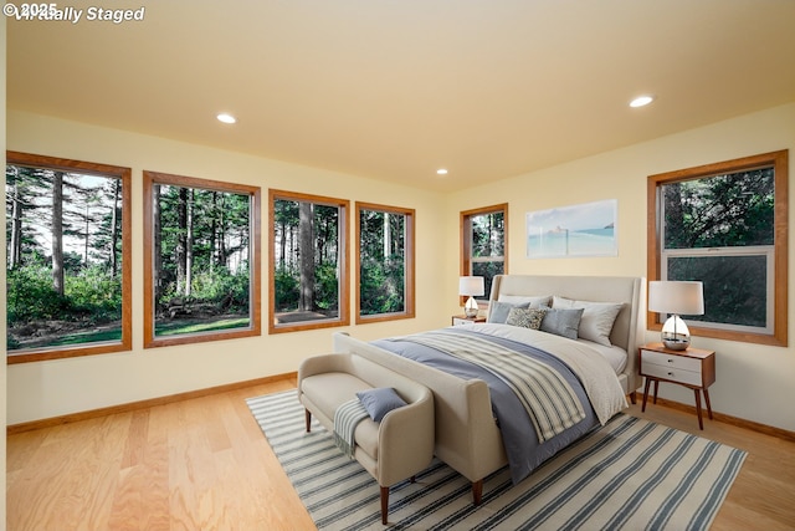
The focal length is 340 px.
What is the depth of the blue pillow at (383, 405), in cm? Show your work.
Endpoints: (364, 410), (396, 390)
Physical size ~ 22.1 cm
Size in pixels = sqrt((396 - 364)**2 + (410 - 390)**2) = 38 px
Distance from the camera = focal length * physical size / size in pixels = 340 * 22.1 / 38 = 197.7 cm
